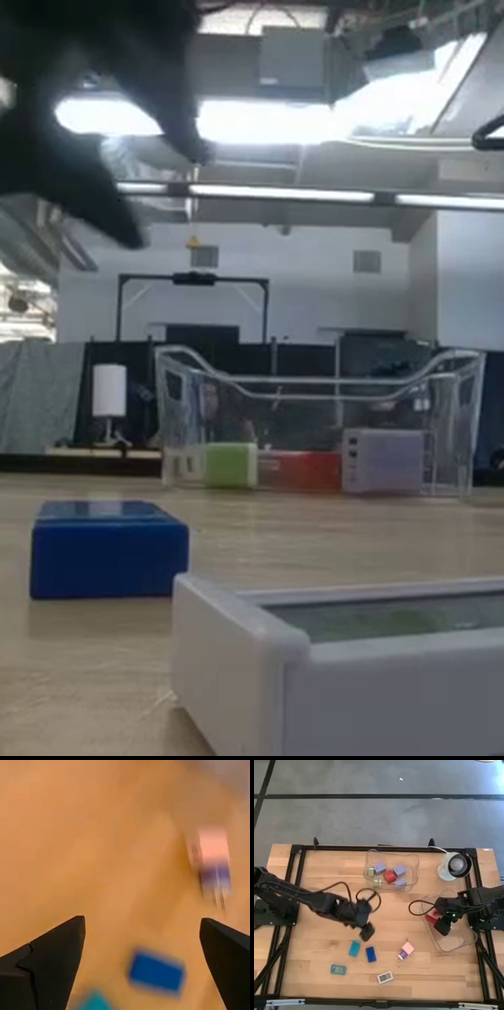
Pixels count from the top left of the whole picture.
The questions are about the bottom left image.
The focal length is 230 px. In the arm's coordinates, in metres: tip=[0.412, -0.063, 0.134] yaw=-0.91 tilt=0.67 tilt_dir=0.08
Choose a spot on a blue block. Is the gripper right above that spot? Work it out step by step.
Blue block: at (156, 971)
Spot straight below the gripper: (78, 929)
Error right in the image: about 0.093 m
Error up in the image: about -0.048 m
Image right, in the arm's axes = (cos(yaw), sin(yaw)) = (cos(-0.91), sin(-0.91)) = (0.614, -0.790)
Image up, in the arm's axes = (-sin(yaw), cos(yaw)) = (0.790, 0.614)
Move = error right * image right + error up * image up = 0.093 * (0.614, -0.790) + (-0.048) * (0.790, 0.614) = (0.019, -0.103) m
Target = tip + move = (0.412, -0.063) + (0.019, -0.103) = (0.431, -0.166) m
Length of the move = sqrt(0.019^2 + (-0.103)^2) = 0.105 m
Lined up (within 0.02 m)? 0.105 >= 0.02, so no
